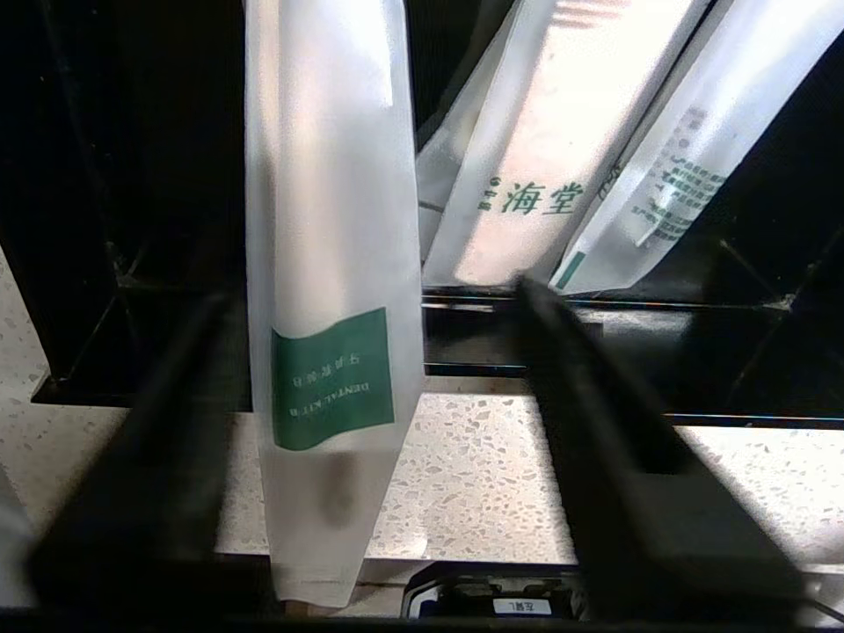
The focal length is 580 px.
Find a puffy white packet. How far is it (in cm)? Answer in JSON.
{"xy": [772, 38], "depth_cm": 10.2}
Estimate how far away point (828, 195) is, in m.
0.14
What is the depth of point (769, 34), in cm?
10.2
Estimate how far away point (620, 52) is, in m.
0.11
